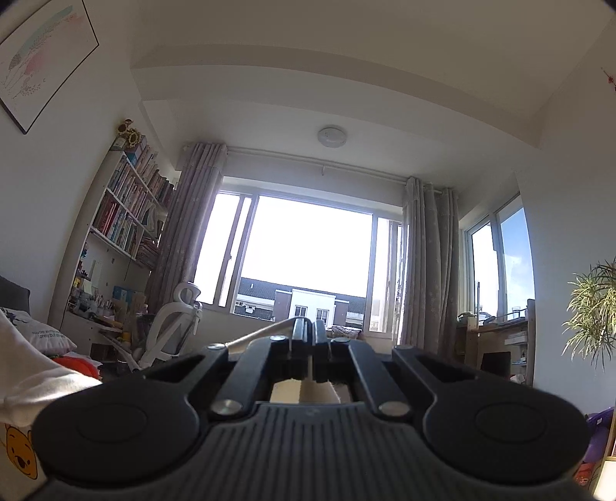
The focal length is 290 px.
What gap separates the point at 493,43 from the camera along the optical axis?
1110 mm

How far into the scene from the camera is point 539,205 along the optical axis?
1518 millimetres

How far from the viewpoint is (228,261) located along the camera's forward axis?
252.3 centimetres

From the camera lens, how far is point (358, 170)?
9.010 feet

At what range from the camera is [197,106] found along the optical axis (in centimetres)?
206.3

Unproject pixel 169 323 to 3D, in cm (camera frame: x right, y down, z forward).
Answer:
(-75.1, 36.0, 136.8)

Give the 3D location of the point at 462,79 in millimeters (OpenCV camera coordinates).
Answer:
(1031, -1192, 1466)

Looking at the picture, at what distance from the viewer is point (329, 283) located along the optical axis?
2.570 m

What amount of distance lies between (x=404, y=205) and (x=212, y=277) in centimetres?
192.6

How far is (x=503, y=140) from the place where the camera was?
1.627 meters

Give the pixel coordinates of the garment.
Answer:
(35,380)

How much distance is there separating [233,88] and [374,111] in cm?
94.9

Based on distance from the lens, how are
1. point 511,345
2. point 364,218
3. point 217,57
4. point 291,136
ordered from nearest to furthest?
1. point 217,57
2. point 511,345
3. point 291,136
4. point 364,218

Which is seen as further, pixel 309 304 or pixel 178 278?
pixel 309 304

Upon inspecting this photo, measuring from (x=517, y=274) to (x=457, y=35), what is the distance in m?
1.802

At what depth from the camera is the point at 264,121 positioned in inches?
88.30

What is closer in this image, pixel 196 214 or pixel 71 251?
pixel 71 251

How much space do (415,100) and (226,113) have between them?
153.5cm
